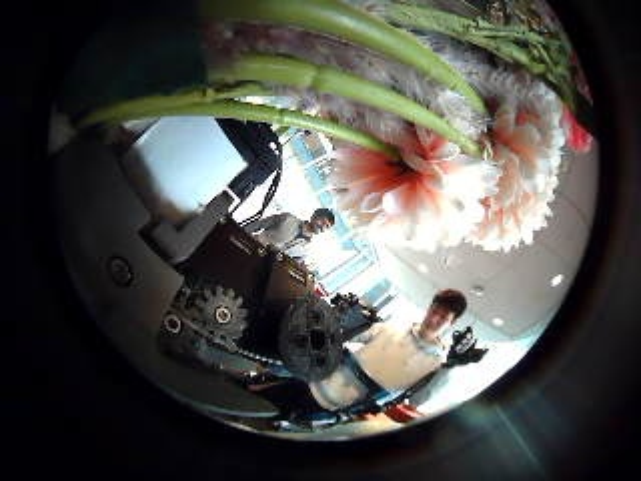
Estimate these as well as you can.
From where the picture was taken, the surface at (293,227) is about 111.9cm away.
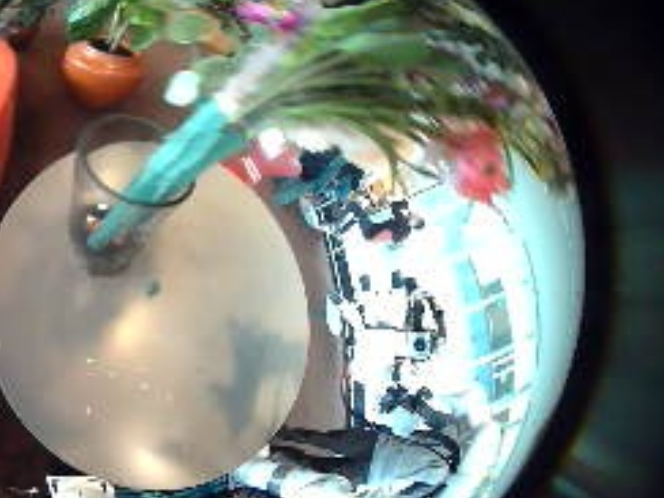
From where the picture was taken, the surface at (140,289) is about 23.8cm away.
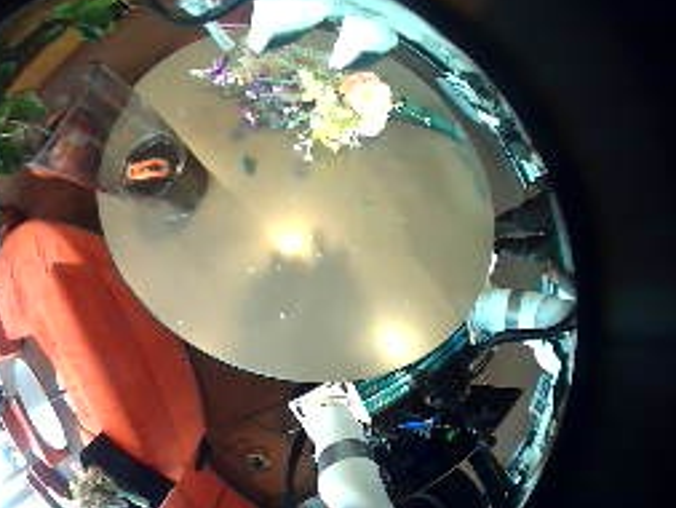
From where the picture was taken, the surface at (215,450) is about 75.1cm away.
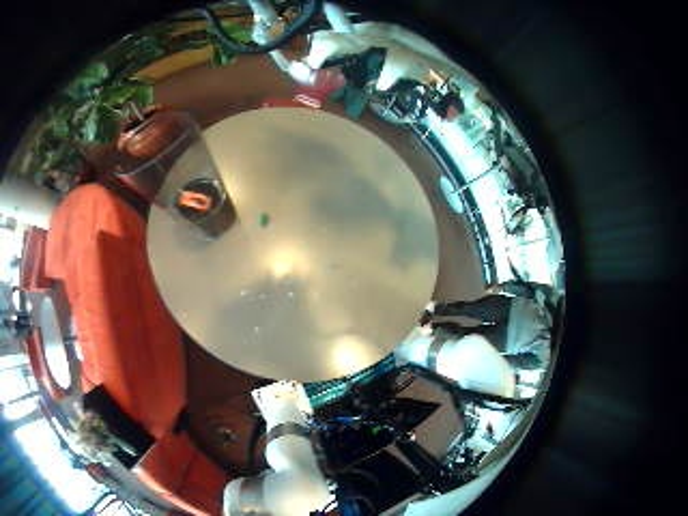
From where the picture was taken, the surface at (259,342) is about 34.6cm away.
